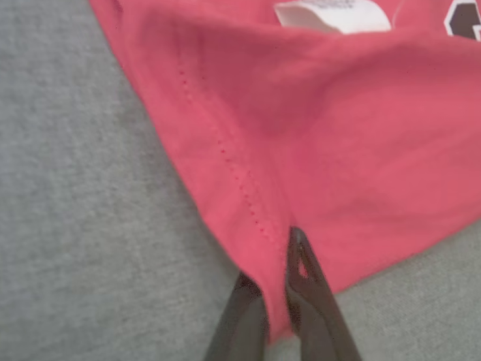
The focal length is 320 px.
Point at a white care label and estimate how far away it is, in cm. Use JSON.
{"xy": [342, 13], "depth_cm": 9.8}
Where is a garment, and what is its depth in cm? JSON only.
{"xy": [366, 137], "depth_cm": 11.0}
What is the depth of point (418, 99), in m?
0.121
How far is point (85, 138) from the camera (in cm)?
7.9
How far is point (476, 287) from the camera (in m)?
0.139
